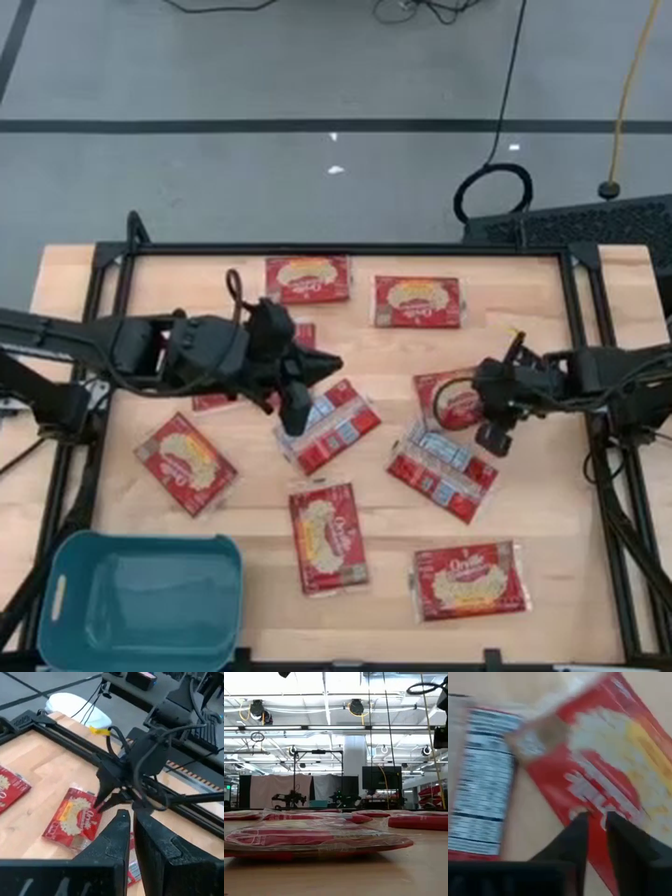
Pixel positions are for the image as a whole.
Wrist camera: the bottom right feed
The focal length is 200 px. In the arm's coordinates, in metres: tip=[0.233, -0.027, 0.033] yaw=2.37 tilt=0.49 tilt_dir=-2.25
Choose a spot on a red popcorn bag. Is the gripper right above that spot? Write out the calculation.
Red popcorn bag: at (638, 778)
Spot straight below the gripper: (593, 817)
Gap right in the picture ≈ 0.032 m
Gap up in the picture ≈ 0.029 m
Picture right, in the arm's axes = (cos(yaw), sin(yaw)) = (cos(2.37), sin(2.37)) = (-0.717, 0.697)
Picture up, in the arm's axes = (-sin(yaw), cos(yaw)) = (-0.697, -0.717)
Move = gap right * picture right + gap up * picture up = 0.032 * (-0.717, 0.697) + 0.029 * (-0.697, -0.717) = (-0.043, 0.002) m
Target = tip + move = (0.233, -0.027) + (-0.043, 0.002) = (0.190, -0.025) m
Distance to move = sqrt((-0.043)^2 + 0.002^2) = 0.043 m
Lined up (within 0.02 m)? 0.043 >= 0.02, so no
